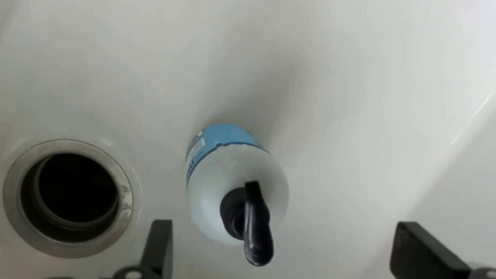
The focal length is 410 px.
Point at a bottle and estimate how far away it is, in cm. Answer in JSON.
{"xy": [230, 204], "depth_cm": 22.5}
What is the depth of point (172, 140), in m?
0.360
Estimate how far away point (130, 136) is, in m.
0.356
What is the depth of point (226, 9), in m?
0.327
